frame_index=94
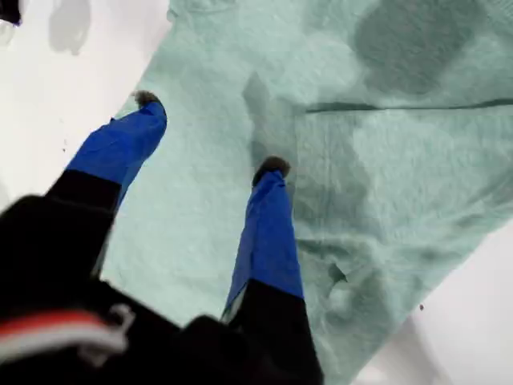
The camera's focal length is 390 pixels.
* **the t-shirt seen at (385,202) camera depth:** 22.6 centimeters
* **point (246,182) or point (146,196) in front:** point (246,182)
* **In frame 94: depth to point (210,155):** 28.9 centimeters
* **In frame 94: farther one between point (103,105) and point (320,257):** point (103,105)
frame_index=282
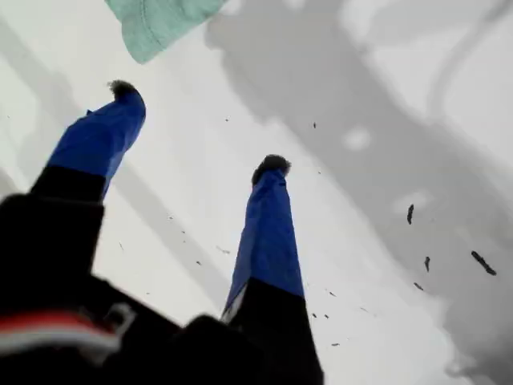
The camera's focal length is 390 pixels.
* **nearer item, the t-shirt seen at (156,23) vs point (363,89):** point (363,89)
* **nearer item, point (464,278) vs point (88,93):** point (464,278)
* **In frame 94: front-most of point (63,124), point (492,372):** point (492,372)
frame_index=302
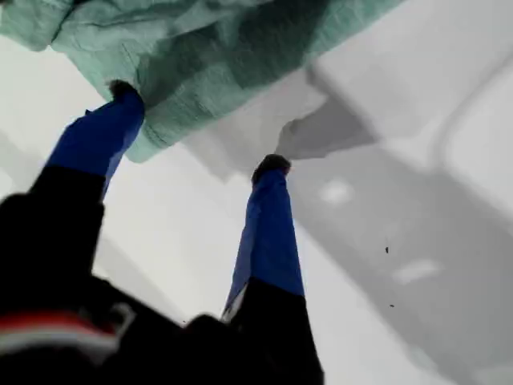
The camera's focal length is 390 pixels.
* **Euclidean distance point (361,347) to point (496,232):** 8.7 centimeters
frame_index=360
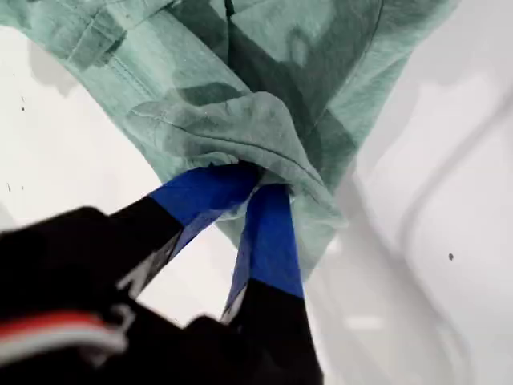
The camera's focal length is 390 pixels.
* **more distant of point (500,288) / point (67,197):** point (67,197)
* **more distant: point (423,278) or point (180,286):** point (180,286)
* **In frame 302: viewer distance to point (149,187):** 19.6 centimeters
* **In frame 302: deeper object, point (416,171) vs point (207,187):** point (207,187)
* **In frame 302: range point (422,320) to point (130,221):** 15.3 centimeters
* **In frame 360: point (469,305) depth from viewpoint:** 19.5 centimeters
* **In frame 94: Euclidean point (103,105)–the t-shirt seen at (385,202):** 24.6 centimeters
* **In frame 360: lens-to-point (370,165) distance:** 19.7 centimeters
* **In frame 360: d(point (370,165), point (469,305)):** 8.4 centimeters
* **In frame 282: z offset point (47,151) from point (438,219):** 13.8 centimeters
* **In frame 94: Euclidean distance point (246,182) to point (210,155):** 3.6 centimeters
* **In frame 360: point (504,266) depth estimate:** 18.2 centimeters
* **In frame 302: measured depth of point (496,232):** 13.2 centimeters
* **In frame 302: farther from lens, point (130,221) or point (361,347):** point (130,221)
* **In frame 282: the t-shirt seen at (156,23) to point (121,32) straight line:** 3.2 centimeters
